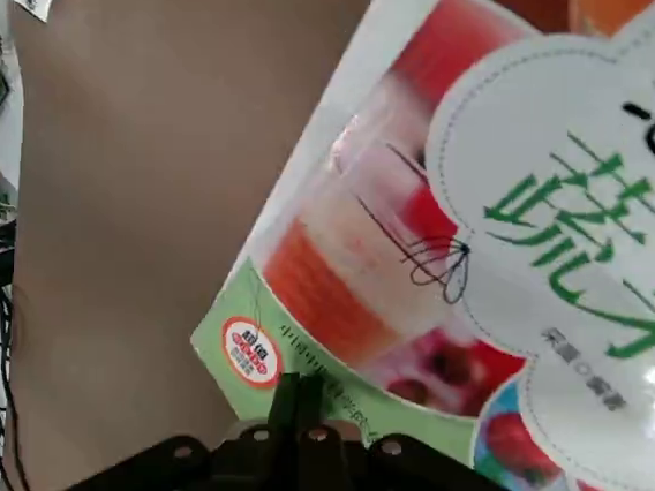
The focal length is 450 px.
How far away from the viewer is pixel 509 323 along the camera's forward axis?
0.114 metres

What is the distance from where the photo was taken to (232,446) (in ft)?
0.346

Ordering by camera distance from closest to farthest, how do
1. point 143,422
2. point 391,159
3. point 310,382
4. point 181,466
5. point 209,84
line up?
point 181,466
point 391,159
point 310,382
point 209,84
point 143,422

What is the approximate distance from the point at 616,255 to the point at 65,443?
20.85 inches

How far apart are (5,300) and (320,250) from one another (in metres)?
0.431

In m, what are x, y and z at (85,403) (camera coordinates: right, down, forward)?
(-0.218, 0.143, 0.403)

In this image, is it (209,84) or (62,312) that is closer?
(209,84)

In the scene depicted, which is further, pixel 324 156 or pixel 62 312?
pixel 62 312

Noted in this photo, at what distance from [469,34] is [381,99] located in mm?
27

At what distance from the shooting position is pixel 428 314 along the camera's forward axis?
0.414 ft

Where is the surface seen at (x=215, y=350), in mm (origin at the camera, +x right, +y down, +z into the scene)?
(-50, 47, 199)

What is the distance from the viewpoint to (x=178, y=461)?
0.100m

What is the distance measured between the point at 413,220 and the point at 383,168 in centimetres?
1.7

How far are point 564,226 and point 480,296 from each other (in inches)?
1.08

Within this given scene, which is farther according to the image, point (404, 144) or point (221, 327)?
point (221, 327)

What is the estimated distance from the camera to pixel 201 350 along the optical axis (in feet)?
0.680

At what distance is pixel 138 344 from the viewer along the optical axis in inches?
12.64

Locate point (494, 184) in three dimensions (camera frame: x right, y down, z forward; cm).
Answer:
(4.0, -1.5, 10.7)

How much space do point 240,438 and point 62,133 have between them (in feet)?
0.898

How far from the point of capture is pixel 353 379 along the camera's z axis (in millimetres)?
148

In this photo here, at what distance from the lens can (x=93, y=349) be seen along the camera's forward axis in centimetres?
36.2

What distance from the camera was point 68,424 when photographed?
1.442 feet

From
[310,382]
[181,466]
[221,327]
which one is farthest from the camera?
[221,327]
